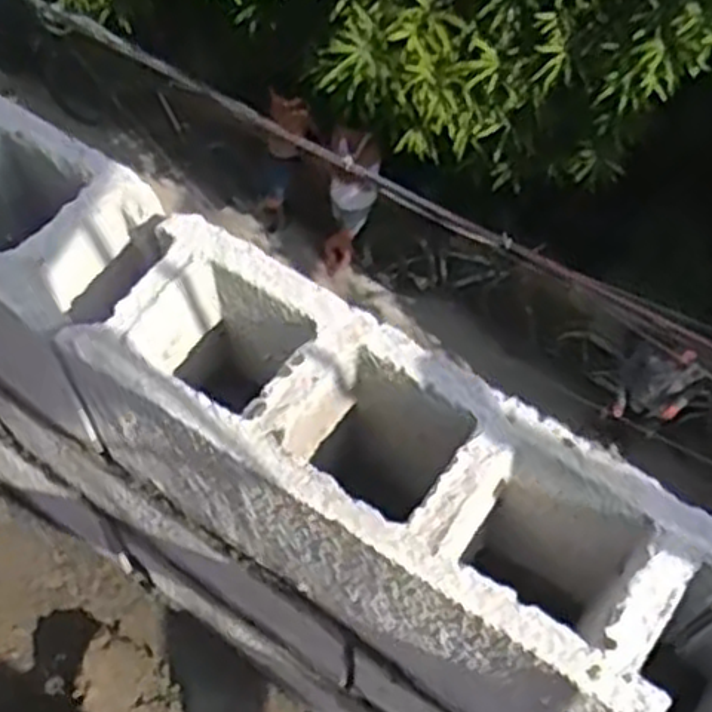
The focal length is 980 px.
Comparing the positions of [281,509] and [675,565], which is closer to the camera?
[675,565]

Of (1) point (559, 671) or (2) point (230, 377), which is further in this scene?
(2) point (230, 377)

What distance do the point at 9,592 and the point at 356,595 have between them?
66.7 cm

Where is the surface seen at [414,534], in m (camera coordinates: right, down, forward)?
(0.031, 0.094, 0.514)

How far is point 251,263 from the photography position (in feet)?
1.96

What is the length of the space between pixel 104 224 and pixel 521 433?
0.968ft

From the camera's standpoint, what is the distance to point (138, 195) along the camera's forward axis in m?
0.63

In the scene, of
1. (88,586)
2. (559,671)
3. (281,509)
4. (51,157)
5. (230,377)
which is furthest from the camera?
(88,586)

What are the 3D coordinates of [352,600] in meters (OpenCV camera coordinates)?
(-0.002, 0.152, 0.605)

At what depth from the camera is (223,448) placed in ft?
1.79

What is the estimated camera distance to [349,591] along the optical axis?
1.942ft

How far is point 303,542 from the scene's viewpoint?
1.905 ft

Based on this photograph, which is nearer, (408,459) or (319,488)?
(319,488)

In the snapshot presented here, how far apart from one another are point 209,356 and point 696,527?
0.35m

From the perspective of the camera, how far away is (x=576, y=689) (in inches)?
18.94

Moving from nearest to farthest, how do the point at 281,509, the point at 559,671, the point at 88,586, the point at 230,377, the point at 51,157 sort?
the point at 559,671 → the point at 281,509 → the point at 51,157 → the point at 230,377 → the point at 88,586

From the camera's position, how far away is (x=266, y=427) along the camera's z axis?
1.801ft

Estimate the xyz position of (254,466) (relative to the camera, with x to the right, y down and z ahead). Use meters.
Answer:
(-0.056, 0.061, 0.538)

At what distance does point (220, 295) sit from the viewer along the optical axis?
2.027 feet

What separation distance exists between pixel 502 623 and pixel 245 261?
25.9 centimetres

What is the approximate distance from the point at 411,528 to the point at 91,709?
2.001 ft

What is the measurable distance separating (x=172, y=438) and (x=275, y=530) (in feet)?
0.28

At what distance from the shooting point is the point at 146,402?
57.2 cm
